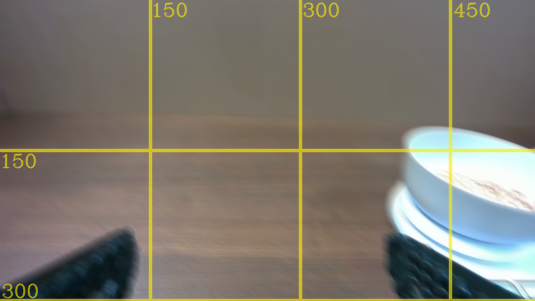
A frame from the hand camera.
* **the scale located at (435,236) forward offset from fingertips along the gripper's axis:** 14.8 centimetres
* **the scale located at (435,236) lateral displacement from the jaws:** right: 17.8 centimetres
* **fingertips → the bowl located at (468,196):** 23.6 centimetres
